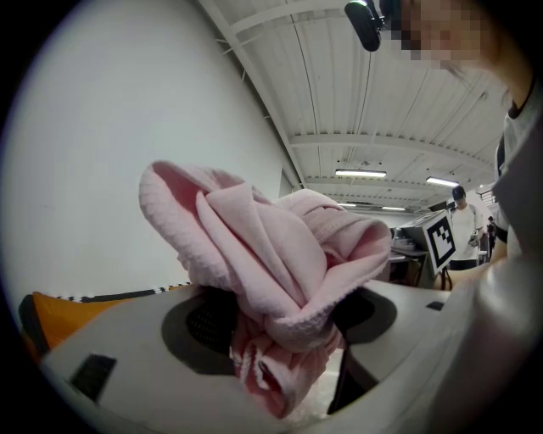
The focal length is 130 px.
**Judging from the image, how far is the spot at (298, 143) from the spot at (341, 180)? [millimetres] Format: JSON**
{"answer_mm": 2080}

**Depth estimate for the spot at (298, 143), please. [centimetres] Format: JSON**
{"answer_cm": 249.8}

